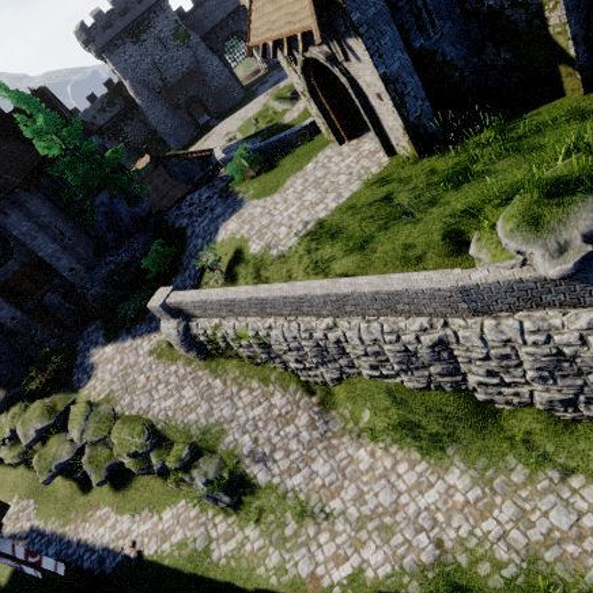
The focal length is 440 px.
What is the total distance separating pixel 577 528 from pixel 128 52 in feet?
192

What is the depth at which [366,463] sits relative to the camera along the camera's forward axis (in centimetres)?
1271

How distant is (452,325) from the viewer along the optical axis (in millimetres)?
10195

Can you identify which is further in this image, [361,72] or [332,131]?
[332,131]

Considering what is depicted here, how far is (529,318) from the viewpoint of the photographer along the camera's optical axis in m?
9.04

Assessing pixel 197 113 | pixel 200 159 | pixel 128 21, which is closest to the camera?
pixel 200 159

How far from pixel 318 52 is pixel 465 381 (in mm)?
10291

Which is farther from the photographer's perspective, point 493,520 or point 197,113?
point 197,113

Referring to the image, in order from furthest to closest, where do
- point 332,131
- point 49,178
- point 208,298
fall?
point 49,178
point 332,131
point 208,298

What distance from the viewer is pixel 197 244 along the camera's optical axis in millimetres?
19820

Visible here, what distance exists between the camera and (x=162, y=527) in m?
15.1

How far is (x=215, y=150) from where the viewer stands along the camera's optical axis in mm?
24885

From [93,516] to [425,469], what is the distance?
13451 millimetres

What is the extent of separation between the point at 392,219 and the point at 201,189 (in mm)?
14554

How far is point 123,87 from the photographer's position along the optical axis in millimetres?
53158

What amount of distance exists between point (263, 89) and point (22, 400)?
4462 cm

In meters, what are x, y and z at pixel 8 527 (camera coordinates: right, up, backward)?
(-13.07, -10.40, -19.95)

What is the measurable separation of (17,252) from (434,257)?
19.8 metres

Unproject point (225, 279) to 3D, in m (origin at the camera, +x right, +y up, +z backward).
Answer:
(-2.76, 0.70, -16.65)

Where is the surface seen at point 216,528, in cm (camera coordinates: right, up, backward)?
(-250, -720, -1397)

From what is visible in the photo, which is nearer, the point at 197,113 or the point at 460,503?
the point at 460,503

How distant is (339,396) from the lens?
1418 centimetres

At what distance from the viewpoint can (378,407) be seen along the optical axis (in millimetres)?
12893
